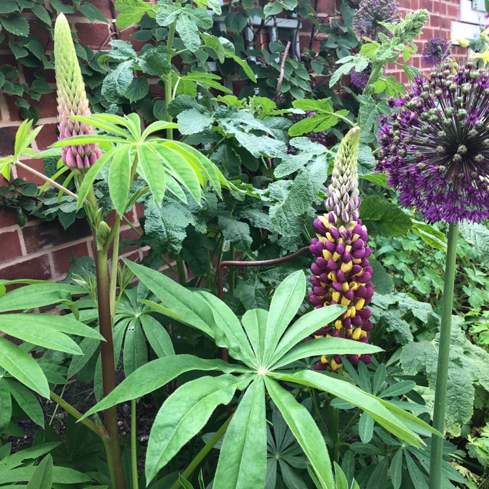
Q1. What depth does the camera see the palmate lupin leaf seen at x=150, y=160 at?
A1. approximately 68.1 centimeters

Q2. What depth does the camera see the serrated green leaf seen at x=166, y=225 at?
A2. approximately 100.1 centimeters

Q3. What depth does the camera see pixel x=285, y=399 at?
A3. approximately 70.0 centimeters

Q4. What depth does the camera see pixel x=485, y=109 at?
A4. approximately 88.0 centimeters

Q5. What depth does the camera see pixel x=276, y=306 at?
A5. approximately 80.3 centimeters

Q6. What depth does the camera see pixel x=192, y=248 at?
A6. approximately 113.5 centimeters

